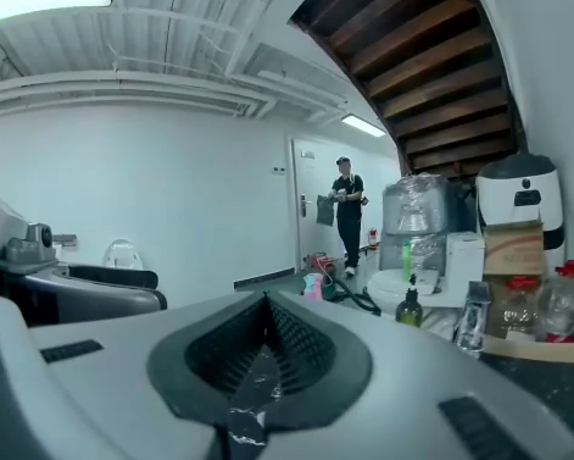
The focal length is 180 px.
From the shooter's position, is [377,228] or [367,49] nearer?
[367,49]

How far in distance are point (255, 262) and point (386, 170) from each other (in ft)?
13.233

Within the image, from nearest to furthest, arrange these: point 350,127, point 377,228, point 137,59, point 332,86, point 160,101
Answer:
point 137,59 < point 160,101 < point 332,86 < point 350,127 < point 377,228

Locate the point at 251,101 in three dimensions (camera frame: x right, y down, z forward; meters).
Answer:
(-0.404, -1.505, 1.834)

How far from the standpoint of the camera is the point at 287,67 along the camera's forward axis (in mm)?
1649

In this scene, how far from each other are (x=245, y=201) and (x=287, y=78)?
1504 mm

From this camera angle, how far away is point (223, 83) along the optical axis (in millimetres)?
1471

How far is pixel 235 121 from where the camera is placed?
2.073 metres

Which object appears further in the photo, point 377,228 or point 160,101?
point 377,228

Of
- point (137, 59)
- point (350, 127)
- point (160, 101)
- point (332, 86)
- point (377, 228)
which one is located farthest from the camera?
point (377, 228)

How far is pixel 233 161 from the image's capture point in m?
2.110

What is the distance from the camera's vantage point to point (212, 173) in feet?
6.476

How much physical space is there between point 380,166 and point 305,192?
2.614 meters

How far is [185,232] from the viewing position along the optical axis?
6.061 feet

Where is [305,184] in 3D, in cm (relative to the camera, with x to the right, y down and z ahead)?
(28.6, -68.4, 275.9)

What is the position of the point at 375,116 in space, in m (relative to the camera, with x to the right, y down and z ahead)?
(1.736, -2.079, 2.934)

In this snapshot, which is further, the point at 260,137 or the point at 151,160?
the point at 260,137

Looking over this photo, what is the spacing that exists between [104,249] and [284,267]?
2178mm

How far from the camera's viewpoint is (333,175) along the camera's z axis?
311.7 centimetres

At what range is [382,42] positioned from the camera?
942 millimetres

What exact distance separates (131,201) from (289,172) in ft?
6.714

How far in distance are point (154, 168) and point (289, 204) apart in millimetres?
1782

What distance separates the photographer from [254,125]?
2.225m
